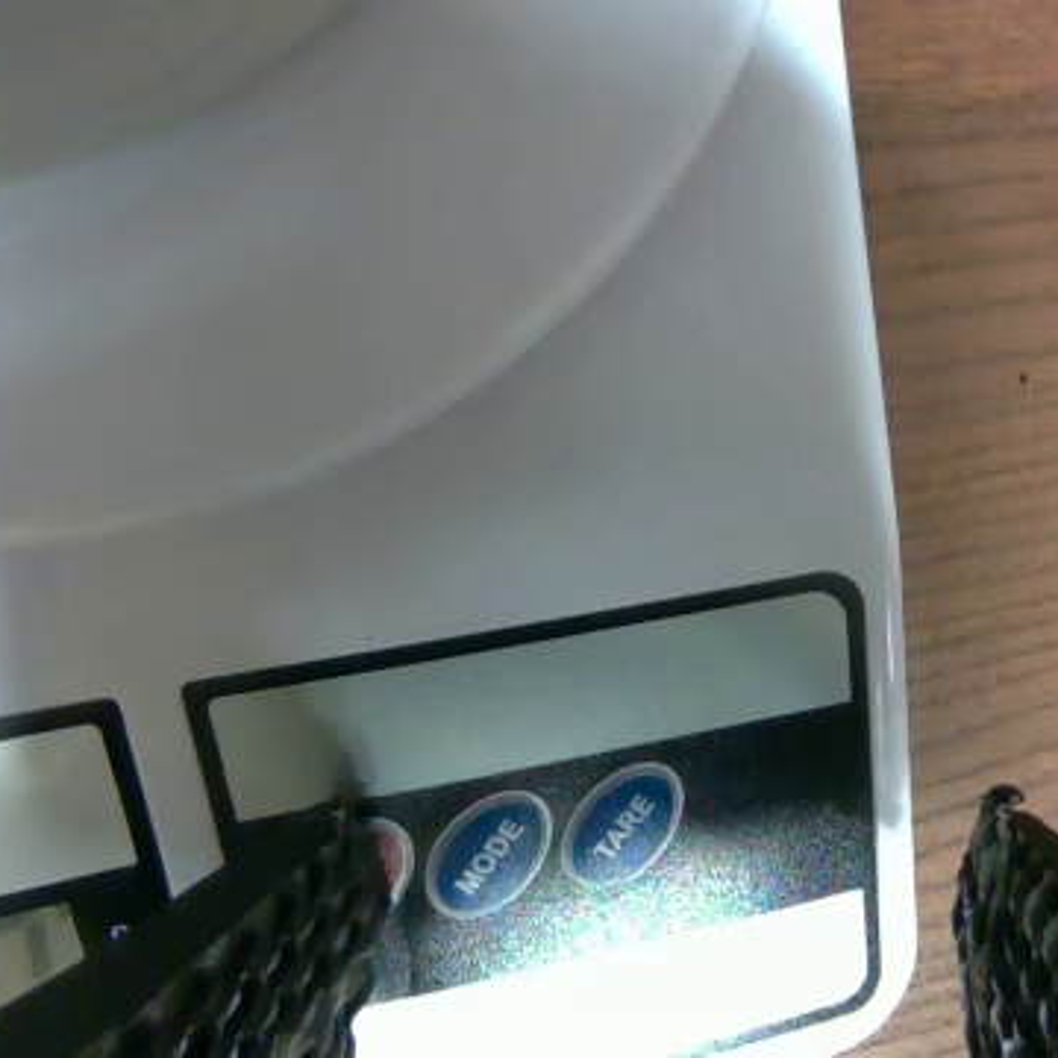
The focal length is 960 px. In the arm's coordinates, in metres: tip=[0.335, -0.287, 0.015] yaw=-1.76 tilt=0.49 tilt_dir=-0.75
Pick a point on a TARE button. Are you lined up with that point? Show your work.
TARE button: pixel (624, 824)
Spot straight below the gripper: (648, 843)
Offset right in the image: about -0.003 m
Offset up in the image: about 0.003 m
Image right, in the arm's axes = (cos(yaw), sin(yaw)) = (cos(-1.76), sin(-1.76)) = (-0.188, -0.982)
Image up, in the arm's axes = (-sin(yaw), cos(yaw)) = (0.982, -0.188)
Move = offset right * image right + offset up * image up = -0.003 * (-0.188, -0.982) + 0.003 * (0.982, -0.188) = (0.004, 0.002) m
Target = tip + move = (0.335, -0.287) + (0.004, 0.002) = (0.339, -0.285) m
Length of the move = sqrt(0.004^2 + 0.002^2) = 0.004 m
Lined up (within 0.02 m)? 0.004 < 0.02, so yes
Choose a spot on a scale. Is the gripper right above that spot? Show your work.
Scale: pixel (512, 612)
Spot straight below the gripper: (648, 843)
Offset right in the image: about -0.015 m
Offset up in the image: about 0.026 m
Image right, in the arm's axes = (cos(yaw), sin(yaw)) = (cos(-1.76), sin(-1.76)) = (-0.188, -0.982)
Image up, in the arm's axes = (-sin(yaw), cos(yaw)) = (0.982, -0.188)
Move = offset right * image right + offset up * image up = -0.015 * (-0.188, -0.982) + 0.026 * (0.982, -0.188) = (0.028, 0.010) m
Target = tip + move = (0.335, -0.287) + (0.028, 0.010) = (0.363, -0.277) m
Length of the move = sqrt(0.028^2 + 0.010^2) = 0.030 m
Lined up (within 0.02 m)? 0.030 >= 0.02, so no
